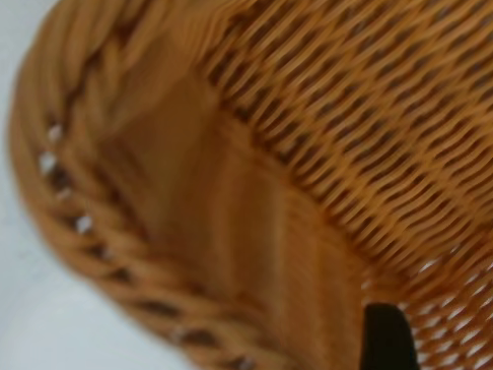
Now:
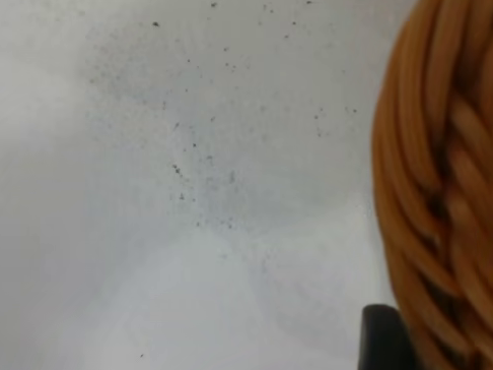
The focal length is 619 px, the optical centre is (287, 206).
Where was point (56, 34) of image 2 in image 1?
out of view
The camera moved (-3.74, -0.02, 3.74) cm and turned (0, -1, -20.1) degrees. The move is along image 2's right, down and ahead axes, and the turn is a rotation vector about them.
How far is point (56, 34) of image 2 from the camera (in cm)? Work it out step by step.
In image 1: out of view, so can't triangulate
Estimated depth ~ 14.8 cm
